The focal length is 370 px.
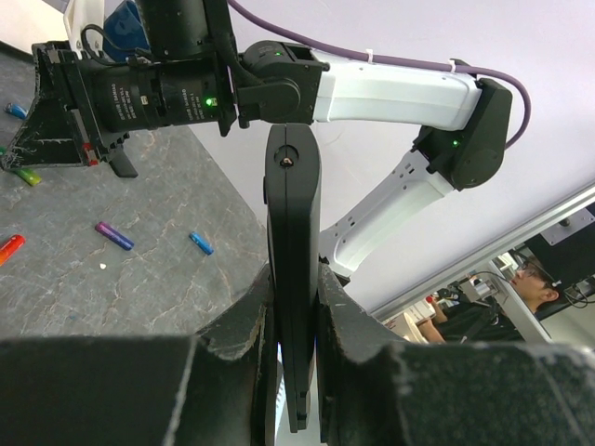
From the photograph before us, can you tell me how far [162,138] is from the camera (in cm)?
64.6

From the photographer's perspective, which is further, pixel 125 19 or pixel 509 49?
pixel 509 49

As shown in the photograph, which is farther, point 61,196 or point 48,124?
point 61,196

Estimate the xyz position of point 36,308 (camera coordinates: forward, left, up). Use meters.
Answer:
(0.286, 0.212, -0.067)

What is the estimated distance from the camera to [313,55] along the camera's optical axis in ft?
1.121

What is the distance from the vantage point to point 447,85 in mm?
369

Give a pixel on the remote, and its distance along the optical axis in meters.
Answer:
(293, 195), 0.083 meters

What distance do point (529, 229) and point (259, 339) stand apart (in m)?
0.889

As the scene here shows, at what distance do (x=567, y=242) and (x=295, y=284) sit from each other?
1.045m

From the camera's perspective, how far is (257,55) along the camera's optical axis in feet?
1.080

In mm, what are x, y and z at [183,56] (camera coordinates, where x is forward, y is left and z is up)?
(293, 97, 136)

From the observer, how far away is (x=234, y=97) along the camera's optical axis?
0.324 metres

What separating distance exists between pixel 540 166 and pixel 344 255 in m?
0.561

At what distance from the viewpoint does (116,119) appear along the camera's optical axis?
0.314m

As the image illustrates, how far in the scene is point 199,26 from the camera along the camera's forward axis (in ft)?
0.939

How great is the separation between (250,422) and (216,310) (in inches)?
17.38

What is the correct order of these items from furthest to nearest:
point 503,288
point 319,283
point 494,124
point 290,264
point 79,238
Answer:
1. point 503,288
2. point 494,124
3. point 79,238
4. point 319,283
5. point 290,264

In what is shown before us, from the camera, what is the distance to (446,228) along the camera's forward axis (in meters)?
0.836
